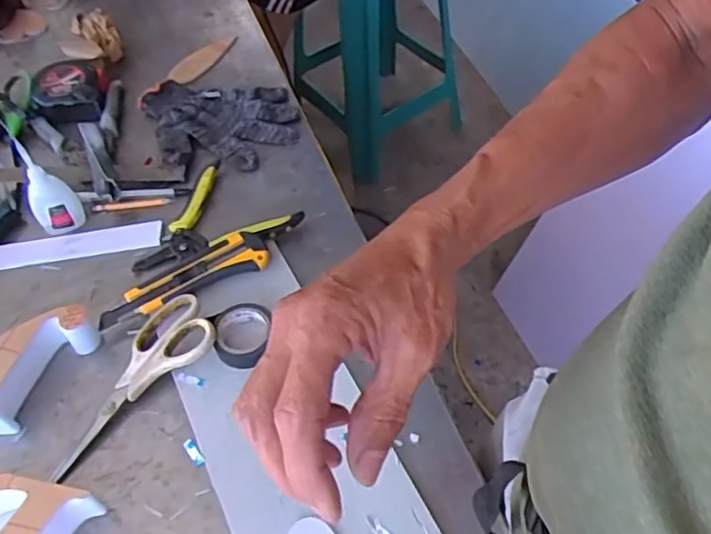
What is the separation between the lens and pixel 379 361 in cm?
29.4

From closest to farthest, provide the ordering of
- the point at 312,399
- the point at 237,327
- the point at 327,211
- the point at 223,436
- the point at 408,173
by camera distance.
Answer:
the point at 312,399 < the point at 223,436 < the point at 237,327 < the point at 327,211 < the point at 408,173

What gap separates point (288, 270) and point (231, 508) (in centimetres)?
22.9

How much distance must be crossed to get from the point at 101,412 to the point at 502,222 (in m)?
0.387

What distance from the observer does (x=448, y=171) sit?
5.864ft

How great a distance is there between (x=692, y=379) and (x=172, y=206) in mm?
564

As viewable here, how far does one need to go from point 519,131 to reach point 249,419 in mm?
205

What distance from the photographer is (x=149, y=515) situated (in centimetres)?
50.3

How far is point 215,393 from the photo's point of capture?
1.838 feet

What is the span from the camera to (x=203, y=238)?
64.9 cm

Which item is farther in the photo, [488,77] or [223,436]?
[488,77]

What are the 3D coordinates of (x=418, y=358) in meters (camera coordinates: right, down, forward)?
(0.028, 0.041, 0.289)

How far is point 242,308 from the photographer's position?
59.3 centimetres

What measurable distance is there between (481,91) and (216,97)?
3.915 ft

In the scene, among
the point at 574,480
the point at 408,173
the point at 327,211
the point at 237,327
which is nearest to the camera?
the point at 574,480

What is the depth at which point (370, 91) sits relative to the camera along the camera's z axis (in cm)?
162.4

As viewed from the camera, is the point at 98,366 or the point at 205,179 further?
the point at 205,179

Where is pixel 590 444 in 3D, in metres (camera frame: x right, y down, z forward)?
(0.105, 0.079, 0.290)

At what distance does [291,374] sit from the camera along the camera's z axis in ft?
0.880

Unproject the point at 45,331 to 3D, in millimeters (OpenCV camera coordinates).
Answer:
(-272, 57, 570)

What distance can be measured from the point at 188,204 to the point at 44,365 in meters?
0.221

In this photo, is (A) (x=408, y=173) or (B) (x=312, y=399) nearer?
(B) (x=312, y=399)

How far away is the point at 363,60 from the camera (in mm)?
1558
